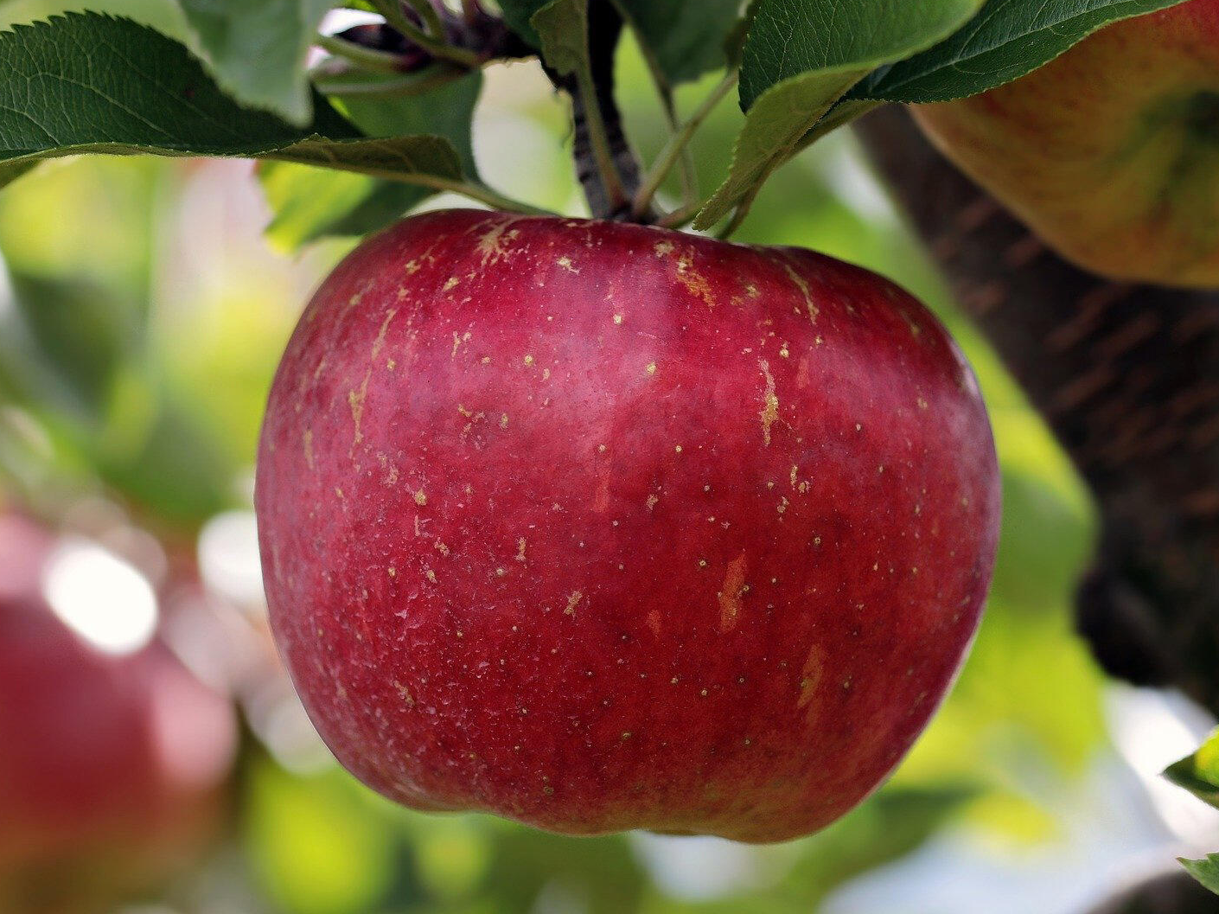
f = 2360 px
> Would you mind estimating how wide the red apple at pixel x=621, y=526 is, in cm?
It's about 7.8 centimetres across.
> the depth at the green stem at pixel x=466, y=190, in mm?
I'd estimate 281 millimetres.
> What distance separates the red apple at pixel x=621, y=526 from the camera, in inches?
Roughly 9.6 inches from the viewpoint.
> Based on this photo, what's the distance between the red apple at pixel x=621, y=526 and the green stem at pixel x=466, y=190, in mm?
Roughly 56 millimetres.
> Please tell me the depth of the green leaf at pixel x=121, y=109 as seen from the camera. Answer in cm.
25.2 centimetres, roughly.
